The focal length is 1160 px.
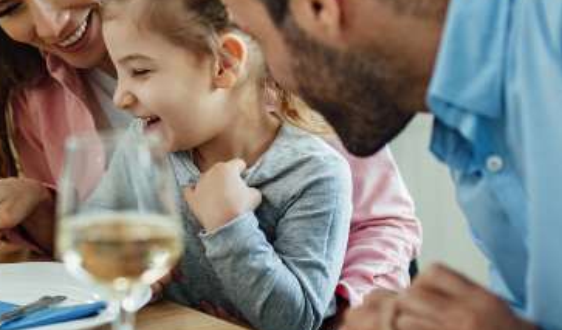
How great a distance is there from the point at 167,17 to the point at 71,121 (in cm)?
55

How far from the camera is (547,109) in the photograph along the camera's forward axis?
109 centimetres

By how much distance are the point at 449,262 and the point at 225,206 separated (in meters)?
2.28

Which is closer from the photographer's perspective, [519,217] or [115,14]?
[519,217]

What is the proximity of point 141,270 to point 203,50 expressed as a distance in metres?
0.92

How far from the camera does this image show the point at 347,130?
1331 millimetres

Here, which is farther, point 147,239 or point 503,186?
point 503,186

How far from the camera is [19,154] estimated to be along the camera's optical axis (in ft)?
7.51

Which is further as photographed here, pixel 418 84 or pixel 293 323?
pixel 293 323

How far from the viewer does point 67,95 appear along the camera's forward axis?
222 cm

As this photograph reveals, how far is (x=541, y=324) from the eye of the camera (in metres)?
1.15

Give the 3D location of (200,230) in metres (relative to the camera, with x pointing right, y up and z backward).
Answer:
(-0.12, -0.10, -1.74)

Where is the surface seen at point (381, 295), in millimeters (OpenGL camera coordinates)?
(101, -131, -1174)

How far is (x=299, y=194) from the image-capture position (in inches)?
67.5

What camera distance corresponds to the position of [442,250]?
3801 millimetres

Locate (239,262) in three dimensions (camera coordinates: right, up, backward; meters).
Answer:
(-0.06, -0.13, -1.54)

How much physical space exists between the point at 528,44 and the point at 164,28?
745mm

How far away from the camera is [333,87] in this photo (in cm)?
127

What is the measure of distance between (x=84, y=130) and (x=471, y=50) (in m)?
1.14

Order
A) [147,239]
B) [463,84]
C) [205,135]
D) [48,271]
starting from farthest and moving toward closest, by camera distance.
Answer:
[205,135]
[48,271]
[463,84]
[147,239]

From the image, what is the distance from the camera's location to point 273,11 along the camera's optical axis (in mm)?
1241

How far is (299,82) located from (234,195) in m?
0.34

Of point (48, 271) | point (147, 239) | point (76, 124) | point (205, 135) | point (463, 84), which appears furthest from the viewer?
point (76, 124)
